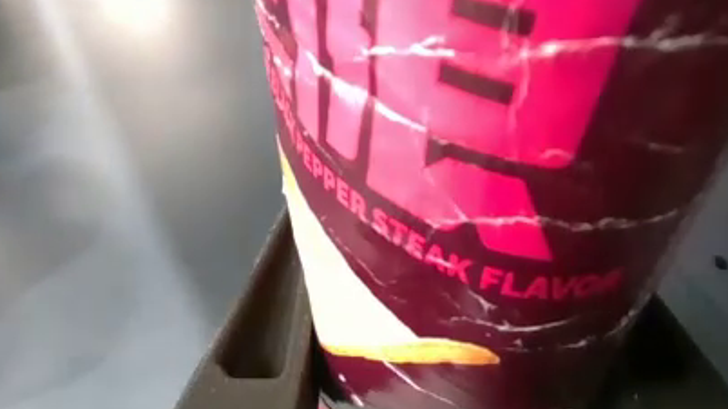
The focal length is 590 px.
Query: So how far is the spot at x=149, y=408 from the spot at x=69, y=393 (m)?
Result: 0.028
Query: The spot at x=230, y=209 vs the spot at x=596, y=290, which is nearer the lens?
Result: spot at x=596, y=290
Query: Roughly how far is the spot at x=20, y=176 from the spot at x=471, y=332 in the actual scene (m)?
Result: 0.269
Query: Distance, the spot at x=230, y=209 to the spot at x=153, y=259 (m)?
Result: 0.038
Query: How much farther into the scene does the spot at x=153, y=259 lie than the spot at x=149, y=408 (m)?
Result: 0.042
